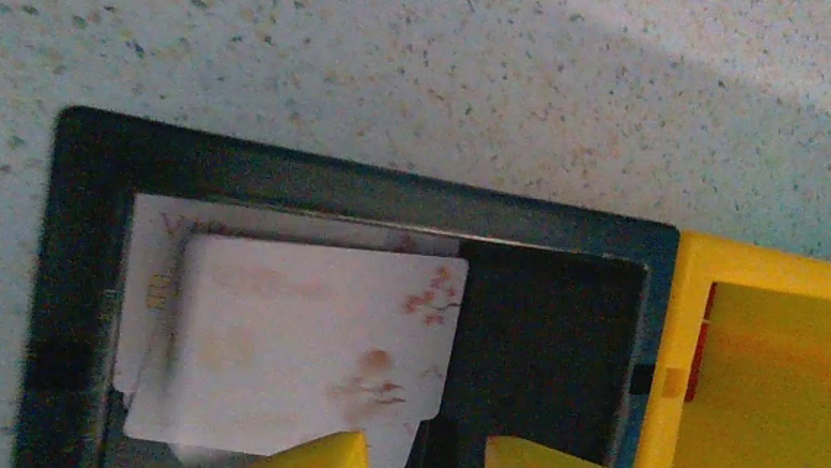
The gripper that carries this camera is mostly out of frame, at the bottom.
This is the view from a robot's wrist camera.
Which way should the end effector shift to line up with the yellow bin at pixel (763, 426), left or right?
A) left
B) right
B
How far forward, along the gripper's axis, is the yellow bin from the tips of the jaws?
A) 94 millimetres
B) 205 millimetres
A
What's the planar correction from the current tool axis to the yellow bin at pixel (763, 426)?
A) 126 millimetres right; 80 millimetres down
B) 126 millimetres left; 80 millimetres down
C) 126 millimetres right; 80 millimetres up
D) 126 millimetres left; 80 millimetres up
A
